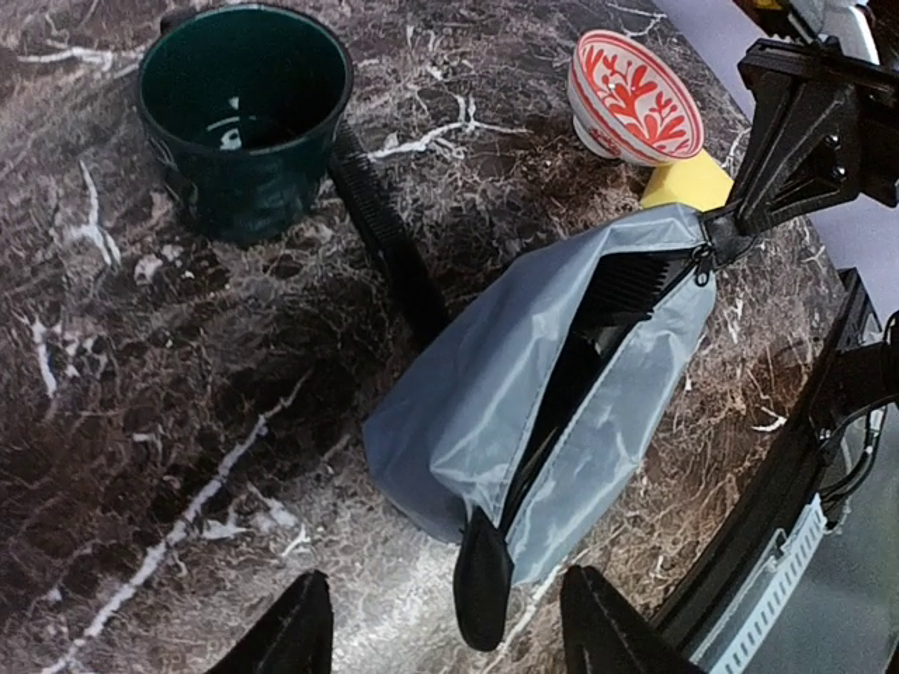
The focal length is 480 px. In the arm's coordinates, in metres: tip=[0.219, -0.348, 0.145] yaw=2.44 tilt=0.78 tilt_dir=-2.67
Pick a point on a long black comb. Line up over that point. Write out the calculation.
Long black comb: at (375, 218)
Spot straight below the gripper: (348, 530)
Error right in the picture ≈ 0.008 m
Error up in the picture ≈ 0.159 m
Picture right, in the arm's axes = (cos(yaw), sin(yaw)) = (cos(2.44), sin(2.44)) = (-0.764, 0.645)
Picture up, in the arm's axes = (-sin(yaw), cos(yaw)) = (-0.645, -0.764)
Move = error right × picture right + error up × picture up = 0.008 × (-0.764, 0.645) + 0.159 × (-0.645, -0.764) = (-0.109, -0.116) m
New position = tip + move = (0.219, -0.348) + (-0.109, -0.116) = (0.110, -0.464) m
Distance to move = √((-0.109)² + (-0.116)²) = 0.159 m
Already lined up (within 0.02 m)? 0.159 ≥ 0.02, so no
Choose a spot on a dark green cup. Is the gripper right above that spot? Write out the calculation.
Dark green cup: at (245, 84)
Spot straight below the gripper: (348, 530)
Error right in the picture ≈ -0.072 m
Error up in the picture ≈ 0.208 m
Picture right, in the arm's axes = (cos(yaw), sin(yaw)) = (cos(2.44), sin(2.44)) = (-0.764, 0.645)
Picture up, in the arm's axes = (-sin(yaw), cos(yaw)) = (-0.645, -0.764)
Move = error right × picture right + error up × picture up = -0.072 × (-0.764, 0.645) + 0.208 × (-0.645, -0.764) = (-0.079, -0.205) m
New position = tip + move = (0.219, -0.348) + (-0.079, -0.205) = (0.140, -0.553) m
Distance to move = √((-0.079)² + (-0.205)²) = 0.220 m
Lined up (within 0.02 m)? 0.220 ≥ 0.02, so no
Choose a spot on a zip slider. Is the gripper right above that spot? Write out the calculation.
Zip slider: at (704, 253)
Spot straight below the gripper: (348, 530)
Error right in the picture ≈ 0.138 m
Error up in the picture ≈ 0.117 m
Picture right, in the arm's axes = (cos(yaw), sin(yaw)) = (cos(2.44), sin(2.44)) = (-0.764, 0.645)
Picture up, in the arm's axes = (-sin(yaw), cos(yaw)) = (-0.645, -0.764)
Move = error right × picture right + error up × picture up = 0.138 × (-0.764, 0.645) + 0.117 × (-0.645, -0.764) = (-0.181, 0.000) m
New position = tip + move = (0.219, -0.348) + (-0.181, 0.000) = (0.038, -0.348) m
Distance to move = √((-0.181)² + 0.000²) = 0.181 m
Lined up (within 0.02 m)? 0.181 ≥ 0.02, so no
